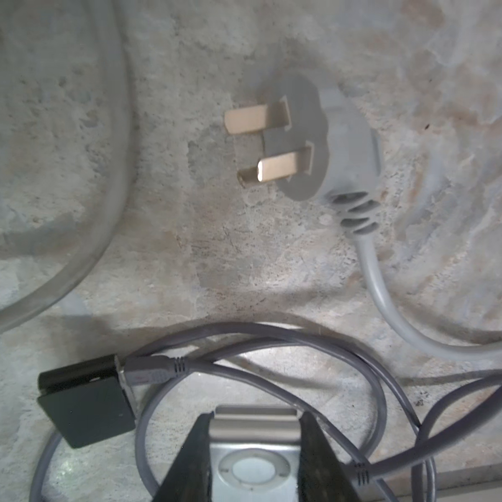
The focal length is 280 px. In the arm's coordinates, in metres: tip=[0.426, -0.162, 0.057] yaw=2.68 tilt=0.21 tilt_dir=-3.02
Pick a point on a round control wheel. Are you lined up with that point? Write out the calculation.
Round control wheel: at (254, 472)
Going straight down, the gripper lands at: (256, 422)
Offset right in the image ≈ -0.004 m
Offset up in the image ≈ 0.003 m
Image right, in the arm's axes = (cos(yaw), sin(yaw)) = (cos(2.68), sin(2.68)) = (-0.895, 0.445)
Image up, in the arm's axes = (-sin(yaw), cos(yaw)) = (-0.445, -0.895)
Move = offset right × image right + offset up × image up = -0.004 × (-0.895, 0.445) + 0.003 × (-0.445, -0.895) = (0.002, -0.004) m
Goal = tip + move = (0.426, -0.162) + (0.002, -0.004) = (0.428, -0.166) m
Distance to move = √(0.002² + (-0.004)²) = 0.004 m
Lined up (within 0.02 m)? 0.004 < 0.02, so yes
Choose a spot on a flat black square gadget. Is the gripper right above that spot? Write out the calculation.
Flat black square gadget: at (84, 402)
Going straight down, the gripper lands at: (256, 422)
Offset right in the image ≈ -0.064 m
Offset up in the image ≈ -0.004 m
Image right, in the arm's axes = (cos(yaw), sin(yaw)) = (cos(2.68), sin(2.68)) = (-0.895, 0.445)
Image up, in the arm's axes = (-sin(yaw), cos(yaw)) = (-0.445, -0.895)
Move = offset right × image right + offset up × image up = -0.064 × (-0.895, 0.445) + (-0.004) × (-0.445, -0.895) = (0.059, -0.025) m
Goal = tip + move = (0.426, -0.162) + (0.059, -0.025) = (0.485, -0.187) m
Distance to move = √(0.059² + (-0.025)²) = 0.064 m
Lined up (within 0.02 m)? 0.064 ≥ 0.02, so no
